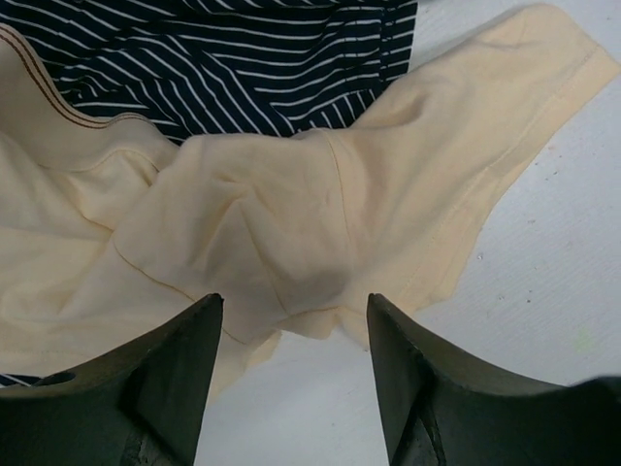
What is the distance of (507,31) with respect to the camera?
17.7 cm

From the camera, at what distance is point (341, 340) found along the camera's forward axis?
0.219 m

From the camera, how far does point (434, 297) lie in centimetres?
19.6

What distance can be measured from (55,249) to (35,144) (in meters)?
0.059

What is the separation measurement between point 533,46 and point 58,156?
0.218m

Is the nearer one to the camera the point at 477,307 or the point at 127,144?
the point at 127,144

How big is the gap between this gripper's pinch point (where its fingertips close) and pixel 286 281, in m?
0.011

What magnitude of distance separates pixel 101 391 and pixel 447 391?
2.27 inches

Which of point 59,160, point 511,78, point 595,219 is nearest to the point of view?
point 59,160

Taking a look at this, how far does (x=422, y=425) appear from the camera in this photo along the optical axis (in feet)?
0.253

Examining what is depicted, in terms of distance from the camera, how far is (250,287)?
0.155 meters

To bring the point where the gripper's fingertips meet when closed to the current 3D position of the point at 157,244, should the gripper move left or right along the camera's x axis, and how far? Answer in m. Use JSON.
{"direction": "left", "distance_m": 0.053}

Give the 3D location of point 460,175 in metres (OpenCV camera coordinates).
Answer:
(0.069, -0.029, 0.181)

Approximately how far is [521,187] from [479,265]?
48mm

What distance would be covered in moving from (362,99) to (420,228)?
67 millimetres

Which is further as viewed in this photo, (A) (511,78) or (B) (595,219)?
(B) (595,219)

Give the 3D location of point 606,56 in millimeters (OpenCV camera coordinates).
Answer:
(142, -88, 183)

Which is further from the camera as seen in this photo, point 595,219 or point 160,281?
point 595,219

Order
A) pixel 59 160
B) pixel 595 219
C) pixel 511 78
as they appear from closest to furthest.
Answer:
pixel 59 160
pixel 511 78
pixel 595 219

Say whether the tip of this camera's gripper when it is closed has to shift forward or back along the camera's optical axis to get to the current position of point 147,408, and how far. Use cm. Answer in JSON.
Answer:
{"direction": "back", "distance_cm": 7.0}

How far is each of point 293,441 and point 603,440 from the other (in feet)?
0.761

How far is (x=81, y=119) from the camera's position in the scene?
16.7 centimetres

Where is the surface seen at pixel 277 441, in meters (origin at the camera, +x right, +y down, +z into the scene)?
(-0.024, 0.128, 0.234)

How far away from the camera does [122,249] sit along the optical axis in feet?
0.490

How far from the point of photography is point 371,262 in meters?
0.173

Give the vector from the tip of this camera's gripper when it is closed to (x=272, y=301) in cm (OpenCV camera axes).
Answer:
(-1.1, 0.3, 1.2)

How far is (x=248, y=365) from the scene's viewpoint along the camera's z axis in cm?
21.6
